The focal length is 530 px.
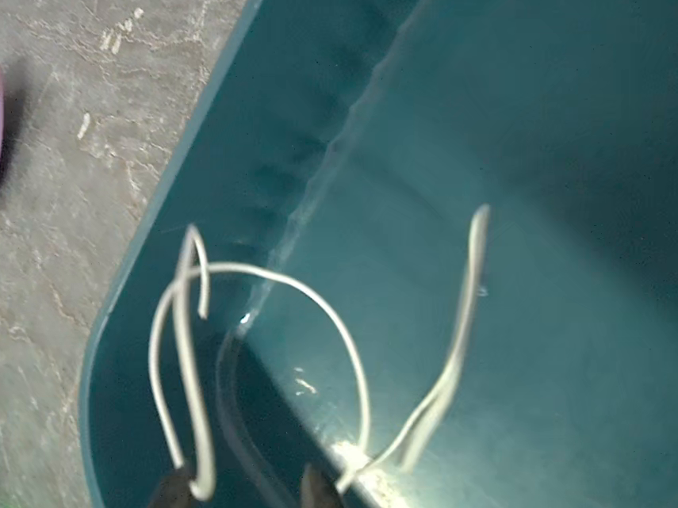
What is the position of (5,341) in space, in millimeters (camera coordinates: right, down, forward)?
(-211, 53, 313)

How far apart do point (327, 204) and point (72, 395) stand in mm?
186

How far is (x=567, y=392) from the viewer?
168 millimetres

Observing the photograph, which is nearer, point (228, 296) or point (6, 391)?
point (228, 296)

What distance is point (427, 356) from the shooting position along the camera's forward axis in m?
0.186

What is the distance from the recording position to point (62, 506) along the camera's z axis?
28.2 cm

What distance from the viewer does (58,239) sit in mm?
290

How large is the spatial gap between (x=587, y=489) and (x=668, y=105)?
0.324 ft

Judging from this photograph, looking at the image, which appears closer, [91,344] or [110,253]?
[91,344]

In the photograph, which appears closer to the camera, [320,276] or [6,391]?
[320,276]

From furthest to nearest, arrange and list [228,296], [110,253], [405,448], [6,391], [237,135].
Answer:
1. [6,391]
2. [110,253]
3. [228,296]
4. [405,448]
5. [237,135]

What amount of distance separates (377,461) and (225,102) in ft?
0.398

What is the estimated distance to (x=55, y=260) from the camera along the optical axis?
11.45 inches

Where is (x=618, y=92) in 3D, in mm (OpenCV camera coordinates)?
(76, -43, 161)

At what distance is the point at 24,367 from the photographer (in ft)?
0.994

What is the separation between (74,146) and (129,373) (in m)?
0.159

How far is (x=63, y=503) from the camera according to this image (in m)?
0.283

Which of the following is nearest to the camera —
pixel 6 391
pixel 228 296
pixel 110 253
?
pixel 228 296

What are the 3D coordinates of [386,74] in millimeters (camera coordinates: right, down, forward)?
(16, -60, 190)

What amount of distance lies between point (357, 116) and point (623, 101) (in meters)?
0.079

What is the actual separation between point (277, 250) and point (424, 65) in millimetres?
83

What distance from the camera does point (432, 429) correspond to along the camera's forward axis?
0.605ft

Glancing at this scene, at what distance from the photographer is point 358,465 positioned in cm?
19.6
